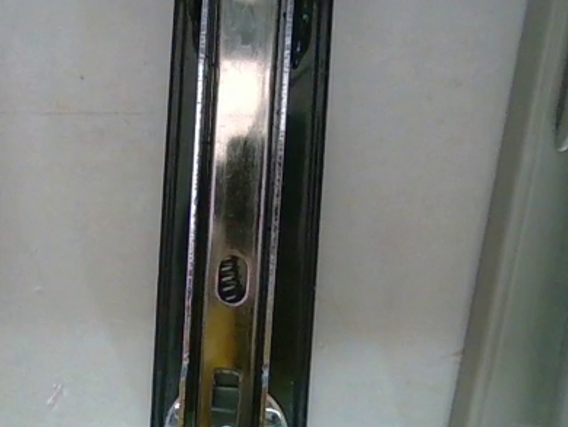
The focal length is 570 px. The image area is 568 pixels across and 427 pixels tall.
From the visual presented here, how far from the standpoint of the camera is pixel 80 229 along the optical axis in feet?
0.43

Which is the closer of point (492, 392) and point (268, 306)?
point (268, 306)

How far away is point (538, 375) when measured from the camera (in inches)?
5.04

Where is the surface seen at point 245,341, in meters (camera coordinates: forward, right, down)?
(0.100, -0.007, 0.023)

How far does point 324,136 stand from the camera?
127 millimetres

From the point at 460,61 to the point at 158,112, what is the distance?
0.220ft

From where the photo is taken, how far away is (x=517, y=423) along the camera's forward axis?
129mm

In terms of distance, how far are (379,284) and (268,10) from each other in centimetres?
6.5

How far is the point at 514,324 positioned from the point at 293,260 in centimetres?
5.0

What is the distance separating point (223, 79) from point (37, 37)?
5.5 cm

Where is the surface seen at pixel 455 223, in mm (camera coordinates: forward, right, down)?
(133, 38, 3)

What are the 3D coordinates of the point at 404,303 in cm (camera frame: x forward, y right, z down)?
(13.4, 2.7, 2.1)

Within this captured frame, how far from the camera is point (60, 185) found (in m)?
0.13

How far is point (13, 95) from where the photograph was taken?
12.9 cm

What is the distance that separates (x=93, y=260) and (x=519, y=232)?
0.310 ft

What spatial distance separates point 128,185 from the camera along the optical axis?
13.1 cm

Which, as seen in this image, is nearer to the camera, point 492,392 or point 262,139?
point 262,139

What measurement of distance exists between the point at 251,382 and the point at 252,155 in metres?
0.04

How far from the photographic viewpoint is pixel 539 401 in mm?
128

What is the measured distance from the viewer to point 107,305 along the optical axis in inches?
5.21
